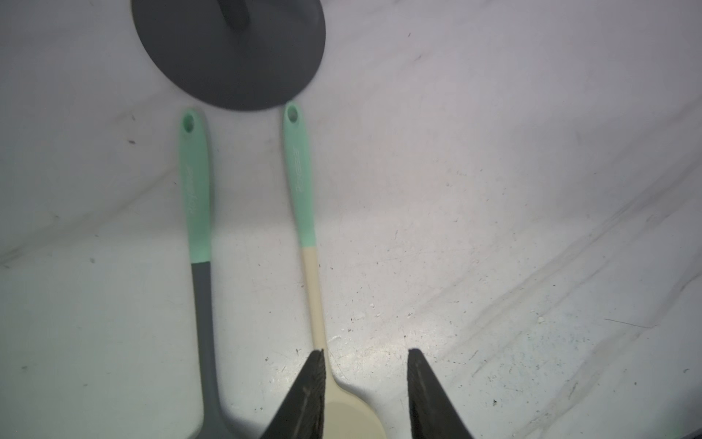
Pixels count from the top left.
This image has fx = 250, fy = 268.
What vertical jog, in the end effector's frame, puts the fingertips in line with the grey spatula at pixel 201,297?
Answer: 1.6 inches down
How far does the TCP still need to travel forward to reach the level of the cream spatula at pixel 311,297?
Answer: about 3.7 inches
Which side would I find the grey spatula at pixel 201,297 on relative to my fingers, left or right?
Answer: left
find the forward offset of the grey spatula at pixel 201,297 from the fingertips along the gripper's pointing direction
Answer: about 3.0 inches
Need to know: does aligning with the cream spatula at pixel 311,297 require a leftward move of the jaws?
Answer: yep
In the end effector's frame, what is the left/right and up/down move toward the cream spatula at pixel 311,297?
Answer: 1.7 inches left; 2.2 inches down
